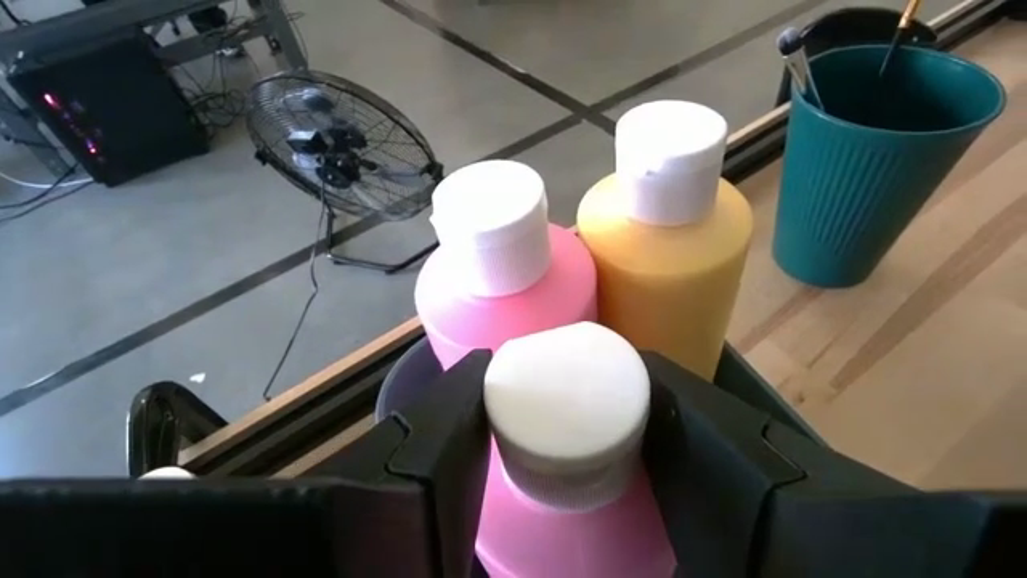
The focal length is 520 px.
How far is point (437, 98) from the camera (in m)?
2.363
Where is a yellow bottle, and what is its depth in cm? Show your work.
Location: (665, 215)
Opposite edges: (580, 207), (746, 253)
Apparent span = √((746 − 580)² + (253 − 207)²) = 172 px
Actual span ≈ 4.8 cm
Depth = focal length × actual span / apparent span = 520 × 4.8 / 172 = 14.5 cm
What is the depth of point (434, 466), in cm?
6.2
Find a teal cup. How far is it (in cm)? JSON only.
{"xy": [875, 150], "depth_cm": 21.5}
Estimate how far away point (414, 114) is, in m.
2.279
